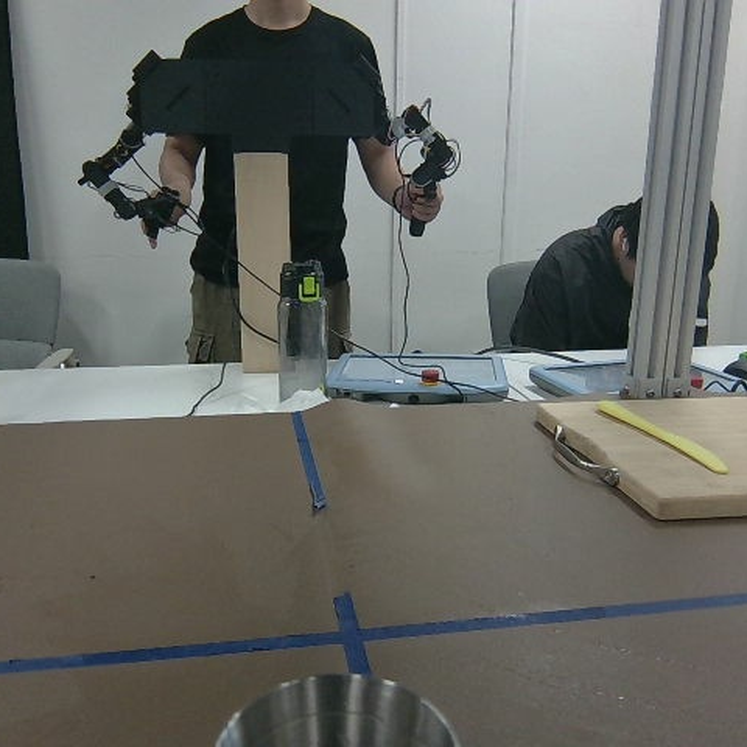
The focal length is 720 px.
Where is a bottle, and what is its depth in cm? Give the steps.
Position in the image: (302, 302)
Edges: (279, 330), (326, 330)
Size in the image = 326 - 279 = 47 px
Physical size ≈ 6.4 cm
Depth = focal length * physical size / size in the image = 720 * 6.4 / 47 = 98.0 cm
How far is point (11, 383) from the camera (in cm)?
127.6
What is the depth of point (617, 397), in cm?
78.9
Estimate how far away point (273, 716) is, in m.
0.156
